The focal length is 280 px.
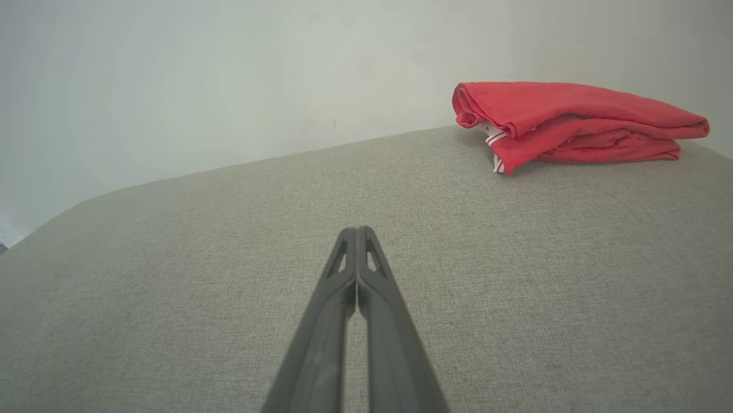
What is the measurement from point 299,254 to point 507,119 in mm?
255

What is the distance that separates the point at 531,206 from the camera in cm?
24.3

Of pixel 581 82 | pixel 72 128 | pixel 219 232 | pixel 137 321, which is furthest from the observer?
pixel 72 128

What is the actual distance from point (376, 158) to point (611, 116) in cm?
25.1

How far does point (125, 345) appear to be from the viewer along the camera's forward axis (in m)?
0.21

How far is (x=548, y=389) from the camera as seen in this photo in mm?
143

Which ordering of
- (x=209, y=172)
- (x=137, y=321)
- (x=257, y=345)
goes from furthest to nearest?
(x=209, y=172), (x=137, y=321), (x=257, y=345)

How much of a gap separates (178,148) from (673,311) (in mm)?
855

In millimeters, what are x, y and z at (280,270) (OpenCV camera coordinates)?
(-74, 36, 239)

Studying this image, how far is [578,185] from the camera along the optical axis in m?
0.26

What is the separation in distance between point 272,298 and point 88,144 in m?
0.81

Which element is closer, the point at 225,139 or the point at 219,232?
the point at 219,232

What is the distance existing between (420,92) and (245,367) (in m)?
0.58

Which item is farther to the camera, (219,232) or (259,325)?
(219,232)

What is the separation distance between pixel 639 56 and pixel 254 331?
81.7 centimetres

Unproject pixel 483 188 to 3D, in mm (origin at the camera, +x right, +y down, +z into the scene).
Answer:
(113, -39, 275)

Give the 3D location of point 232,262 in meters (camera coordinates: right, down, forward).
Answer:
(-0.124, 0.031, 0.258)

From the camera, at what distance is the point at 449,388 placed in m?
0.15

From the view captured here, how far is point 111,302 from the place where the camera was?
250 millimetres

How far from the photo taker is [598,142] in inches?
10.34

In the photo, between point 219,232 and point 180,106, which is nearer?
point 219,232

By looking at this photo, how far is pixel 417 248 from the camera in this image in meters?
0.23

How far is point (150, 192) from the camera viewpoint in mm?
452
